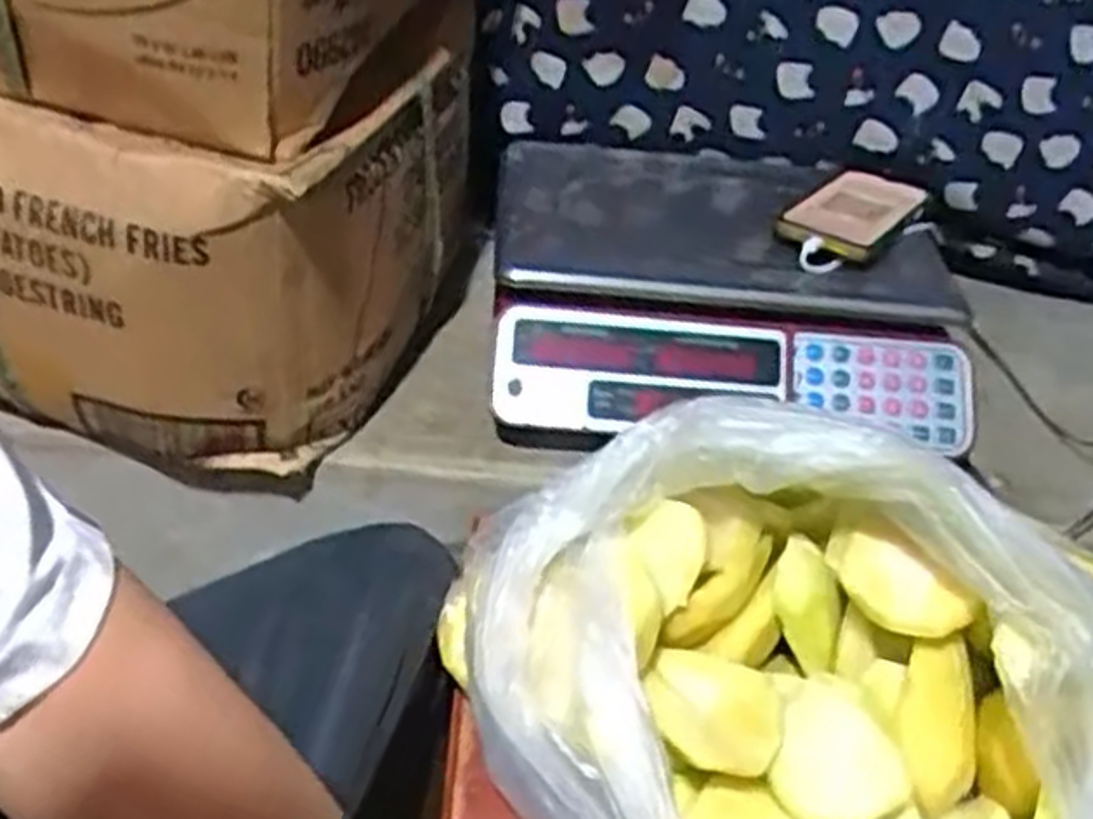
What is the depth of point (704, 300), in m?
0.826
